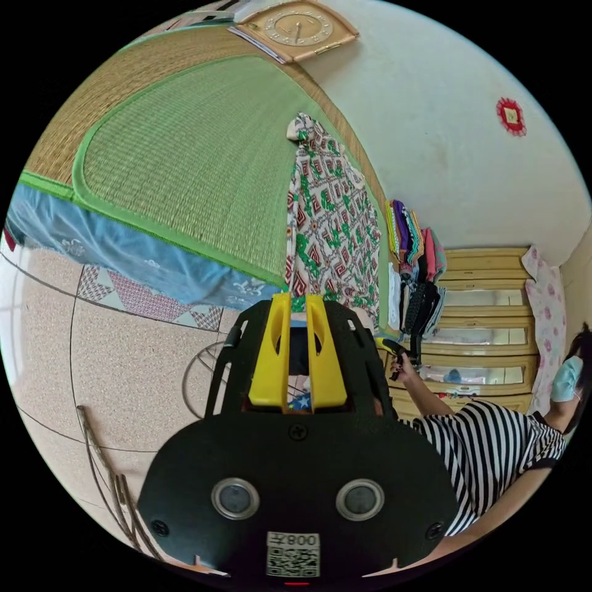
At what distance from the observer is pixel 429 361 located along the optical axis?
52.39 inches

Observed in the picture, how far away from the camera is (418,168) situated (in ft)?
2.367

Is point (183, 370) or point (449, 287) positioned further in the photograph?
point (449, 287)

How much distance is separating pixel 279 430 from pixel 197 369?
0.911 metres

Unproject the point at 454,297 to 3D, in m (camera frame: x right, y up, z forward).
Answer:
(1.497, 0.050, 1.273)

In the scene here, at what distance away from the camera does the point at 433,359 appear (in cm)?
131.2

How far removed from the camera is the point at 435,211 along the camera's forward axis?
3.318 feet

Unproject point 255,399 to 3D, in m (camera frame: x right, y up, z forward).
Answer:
(-0.017, -0.038, 0.062)

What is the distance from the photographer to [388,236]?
1.006 m

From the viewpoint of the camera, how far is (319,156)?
0.373 meters

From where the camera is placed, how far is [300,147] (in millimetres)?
305

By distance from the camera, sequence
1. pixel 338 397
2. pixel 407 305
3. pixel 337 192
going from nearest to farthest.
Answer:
pixel 338 397 < pixel 337 192 < pixel 407 305

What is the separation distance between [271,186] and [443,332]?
1829 mm

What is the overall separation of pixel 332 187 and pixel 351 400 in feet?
1.693

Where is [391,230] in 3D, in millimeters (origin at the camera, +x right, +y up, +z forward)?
(626, 484, 1022)

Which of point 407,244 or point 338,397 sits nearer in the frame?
point 338,397

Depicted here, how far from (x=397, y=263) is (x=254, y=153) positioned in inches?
52.01

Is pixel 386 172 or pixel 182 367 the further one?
pixel 386 172

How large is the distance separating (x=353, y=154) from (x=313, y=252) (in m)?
0.659

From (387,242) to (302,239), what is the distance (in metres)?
0.918

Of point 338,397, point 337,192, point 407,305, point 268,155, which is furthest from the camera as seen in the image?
point 407,305

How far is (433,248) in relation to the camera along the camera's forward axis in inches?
44.30

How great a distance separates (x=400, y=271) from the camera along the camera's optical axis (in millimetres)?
1247
